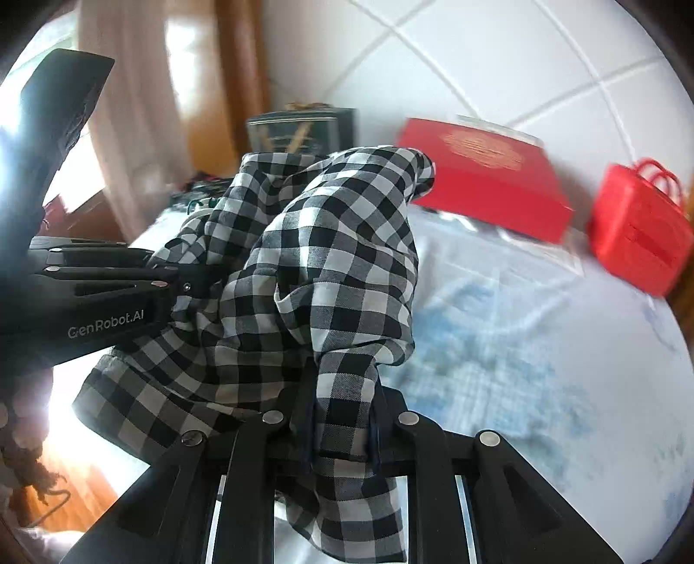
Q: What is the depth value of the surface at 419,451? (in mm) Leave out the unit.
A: 63
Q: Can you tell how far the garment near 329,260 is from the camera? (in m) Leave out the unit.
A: 0.109
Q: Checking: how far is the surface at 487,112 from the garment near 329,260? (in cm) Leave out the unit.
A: 73.1
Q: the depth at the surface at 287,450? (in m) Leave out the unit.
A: 0.068
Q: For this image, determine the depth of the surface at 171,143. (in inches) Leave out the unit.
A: 43.7
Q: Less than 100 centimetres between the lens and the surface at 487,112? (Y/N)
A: Y
